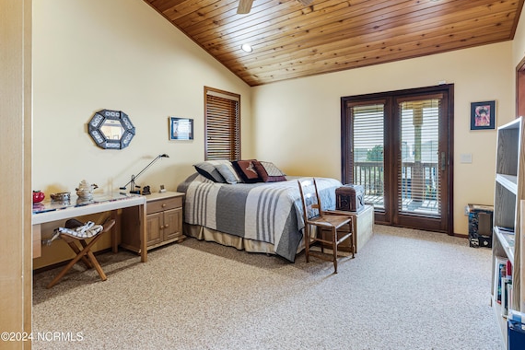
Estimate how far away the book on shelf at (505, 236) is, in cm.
181.1
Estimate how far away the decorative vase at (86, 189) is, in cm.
276.0
